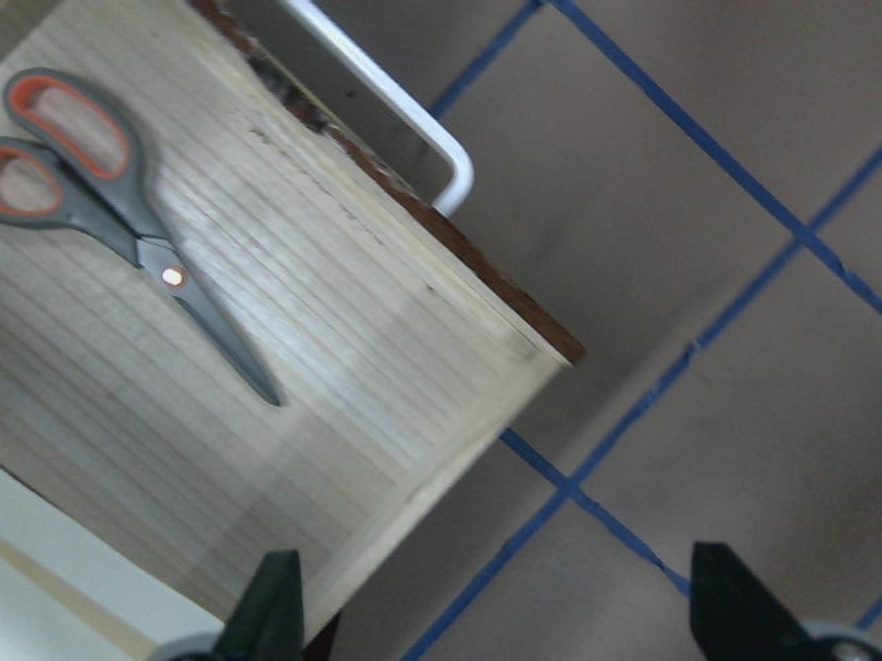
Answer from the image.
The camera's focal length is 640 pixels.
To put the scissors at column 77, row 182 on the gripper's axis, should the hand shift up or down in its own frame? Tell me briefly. The gripper should go up.
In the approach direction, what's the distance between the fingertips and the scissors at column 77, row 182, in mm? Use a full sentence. The along-axis distance from the fingertips to the scissors at column 77, row 182 works out to 160 mm.
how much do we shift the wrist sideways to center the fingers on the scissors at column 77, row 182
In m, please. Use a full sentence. Measured left/right from the fingertips, the scissors at column 77, row 182 sits 0.188 m left.
